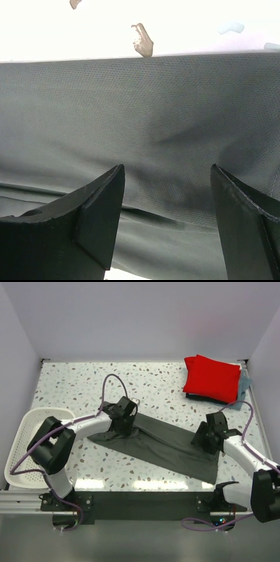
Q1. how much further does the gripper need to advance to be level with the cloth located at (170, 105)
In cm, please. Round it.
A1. 3 centimeters

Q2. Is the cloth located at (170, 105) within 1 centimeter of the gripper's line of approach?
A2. No

